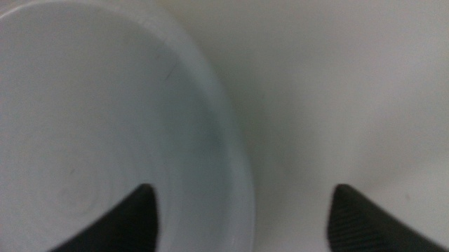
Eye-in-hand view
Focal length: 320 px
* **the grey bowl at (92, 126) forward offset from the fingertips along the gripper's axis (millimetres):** 56
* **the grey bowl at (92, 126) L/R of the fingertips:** left
